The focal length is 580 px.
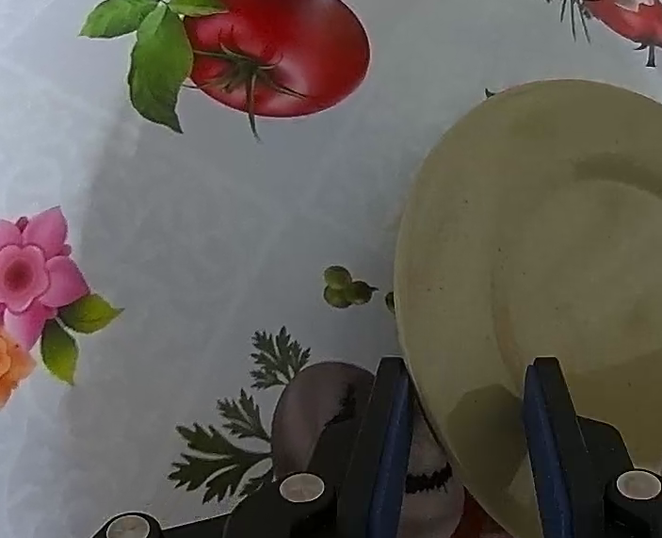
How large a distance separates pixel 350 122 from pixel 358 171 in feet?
0.061

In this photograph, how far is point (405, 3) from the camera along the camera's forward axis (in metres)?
0.211

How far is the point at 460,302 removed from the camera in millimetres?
127

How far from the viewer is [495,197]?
0.458ft

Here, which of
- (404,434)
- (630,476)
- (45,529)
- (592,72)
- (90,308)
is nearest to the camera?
(630,476)

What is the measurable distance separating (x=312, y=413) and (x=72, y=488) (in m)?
0.067

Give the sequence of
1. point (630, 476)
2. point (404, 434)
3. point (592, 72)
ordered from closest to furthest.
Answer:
1. point (630, 476)
2. point (404, 434)
3. point (592, 72)

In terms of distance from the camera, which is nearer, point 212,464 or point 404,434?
point 404,434

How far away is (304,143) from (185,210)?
43mm

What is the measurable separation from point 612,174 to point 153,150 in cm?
13.7

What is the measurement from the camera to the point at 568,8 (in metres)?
0.233

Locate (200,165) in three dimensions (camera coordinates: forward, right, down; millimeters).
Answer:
(168, -40, -30)

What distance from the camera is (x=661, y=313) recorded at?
14.7cm

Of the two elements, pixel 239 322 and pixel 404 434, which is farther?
pixel 239 322

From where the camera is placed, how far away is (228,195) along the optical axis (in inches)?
6.55

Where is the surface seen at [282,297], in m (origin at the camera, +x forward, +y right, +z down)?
(0.158, -0.013, 0.008)

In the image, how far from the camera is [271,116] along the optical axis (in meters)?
0.179

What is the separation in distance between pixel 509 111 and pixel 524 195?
23 millimetres

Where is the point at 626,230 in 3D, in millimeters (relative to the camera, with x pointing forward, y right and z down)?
(153, 85, -11)

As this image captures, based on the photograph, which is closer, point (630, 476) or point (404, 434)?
point (630, 476)

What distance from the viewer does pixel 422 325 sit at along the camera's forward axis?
121 mm

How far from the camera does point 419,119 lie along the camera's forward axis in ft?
0.620
